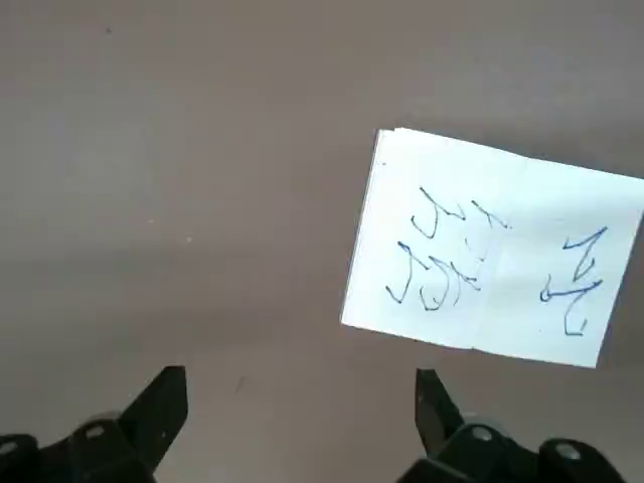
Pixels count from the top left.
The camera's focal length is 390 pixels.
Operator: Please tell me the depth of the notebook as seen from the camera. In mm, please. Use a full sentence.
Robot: The distance between the lens and the notebook is 405 mm.
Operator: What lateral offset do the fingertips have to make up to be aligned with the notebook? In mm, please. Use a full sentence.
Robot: Lining my fingers up with the notebook takes a sideways move of 177 mm right.
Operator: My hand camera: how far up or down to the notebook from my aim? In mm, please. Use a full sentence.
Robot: In the wrist view, the vertical jog that puts the tool tip in line with the notebook is 17 mm up.
